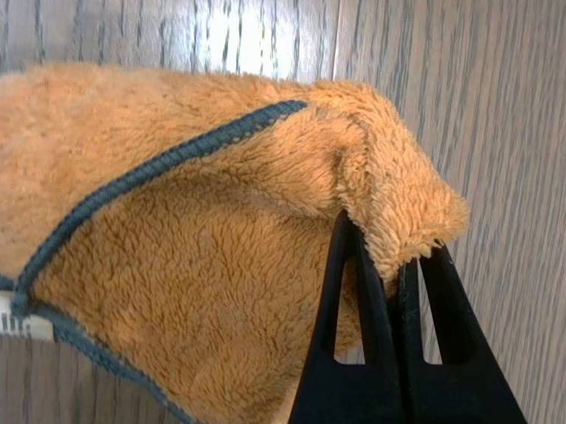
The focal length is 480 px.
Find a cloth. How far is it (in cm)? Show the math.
Pixel: (164, 260)
Edge pixels: (106, 368), (245, 75)
Size in pixels = √((245 − 106)² + (368 − 75)²) = 324 px
Actual size ≈ 11.0 cm
Distance from the camera = focal length × actual size / size in pixels = 480 × 11.0 / 324 = 16.3 cm
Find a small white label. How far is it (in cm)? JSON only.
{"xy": [16, 325], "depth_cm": 15.3}
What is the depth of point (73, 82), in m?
0.145
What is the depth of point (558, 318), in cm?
24.0
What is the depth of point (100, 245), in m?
0.150
